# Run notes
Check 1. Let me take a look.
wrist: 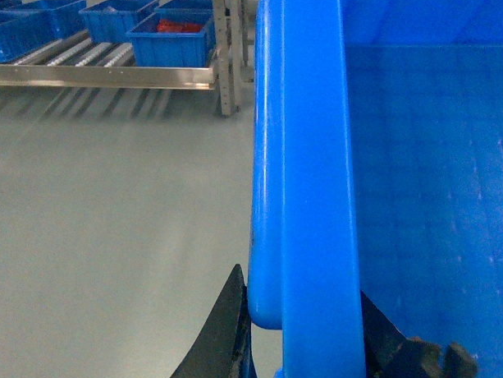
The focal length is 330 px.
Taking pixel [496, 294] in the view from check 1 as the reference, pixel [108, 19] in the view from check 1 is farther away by 167cm.
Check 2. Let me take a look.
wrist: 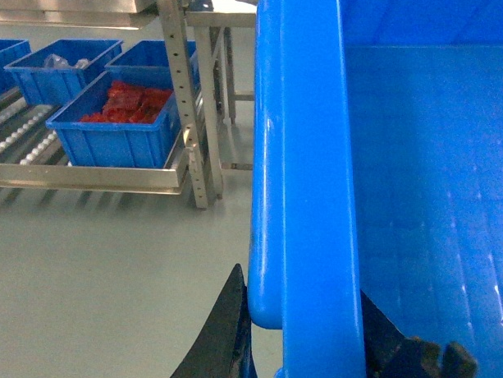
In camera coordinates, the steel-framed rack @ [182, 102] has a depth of 105cm.
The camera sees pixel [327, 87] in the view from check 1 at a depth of 7cm.
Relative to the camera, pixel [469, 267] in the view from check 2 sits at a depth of 21cm.
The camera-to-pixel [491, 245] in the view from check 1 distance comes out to 22cm.
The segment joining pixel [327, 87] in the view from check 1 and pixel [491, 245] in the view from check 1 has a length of 21cm.
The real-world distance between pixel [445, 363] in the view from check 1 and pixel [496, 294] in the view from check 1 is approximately 20cm.
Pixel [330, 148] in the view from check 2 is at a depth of 7cm.
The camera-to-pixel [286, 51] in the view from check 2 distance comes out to 8cm.
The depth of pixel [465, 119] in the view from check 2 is 25cm.
